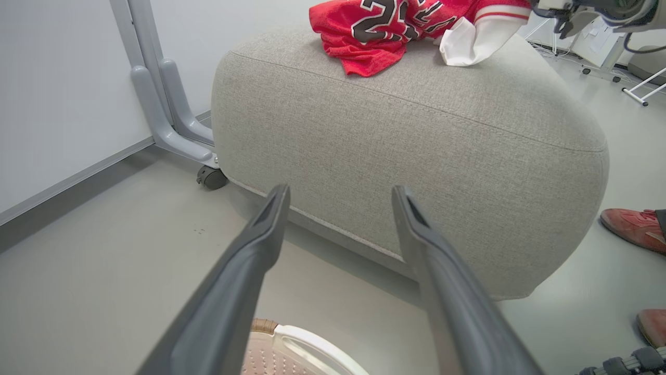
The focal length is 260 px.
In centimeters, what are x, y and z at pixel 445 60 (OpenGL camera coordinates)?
(13.8, 14.8, -31.1)

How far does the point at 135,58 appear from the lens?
1.658ft

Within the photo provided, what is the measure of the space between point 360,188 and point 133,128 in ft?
1.772

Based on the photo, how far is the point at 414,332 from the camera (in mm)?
403

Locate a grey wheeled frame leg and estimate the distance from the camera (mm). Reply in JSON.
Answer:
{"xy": [157, 114], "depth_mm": 573}

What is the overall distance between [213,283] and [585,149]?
13.58 inches

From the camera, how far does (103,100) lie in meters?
0.476

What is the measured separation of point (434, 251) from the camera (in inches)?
2.99

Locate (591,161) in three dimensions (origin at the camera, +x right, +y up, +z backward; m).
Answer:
(0.261, 0.019, -0.247)

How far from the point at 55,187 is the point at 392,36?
0.630 meters

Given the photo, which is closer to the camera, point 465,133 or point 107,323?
point 465,133

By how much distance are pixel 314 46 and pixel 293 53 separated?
0.100 feet

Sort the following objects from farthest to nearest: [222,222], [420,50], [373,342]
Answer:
1. [222,222]
2. [373,342]
3. [420,50]

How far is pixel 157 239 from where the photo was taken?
47.0 centimetres

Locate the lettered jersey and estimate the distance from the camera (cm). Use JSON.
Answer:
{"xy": [374, 31], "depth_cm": 30.0}

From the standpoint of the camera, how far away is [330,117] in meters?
0.310

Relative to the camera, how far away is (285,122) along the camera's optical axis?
0.336m

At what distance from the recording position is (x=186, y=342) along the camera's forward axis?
0.052 m

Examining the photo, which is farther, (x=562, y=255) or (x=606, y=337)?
(x=606, y=337)
